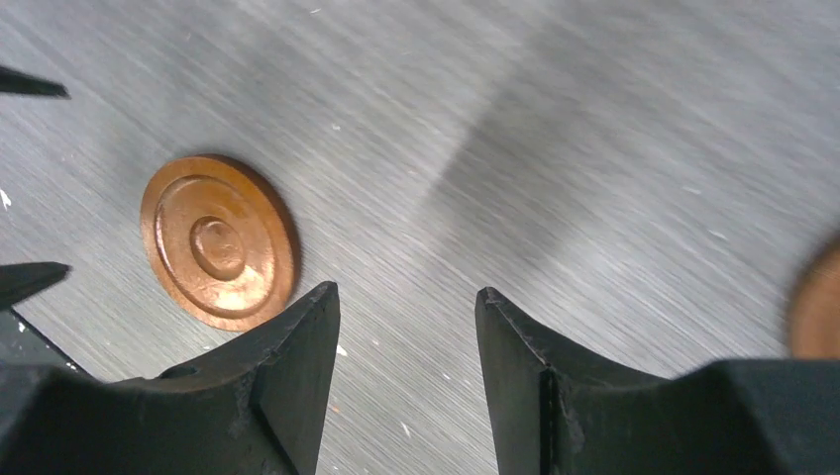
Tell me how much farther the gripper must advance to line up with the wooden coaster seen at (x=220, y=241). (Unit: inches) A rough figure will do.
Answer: 3
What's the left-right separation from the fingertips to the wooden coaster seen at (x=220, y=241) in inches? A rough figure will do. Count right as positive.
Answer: -4
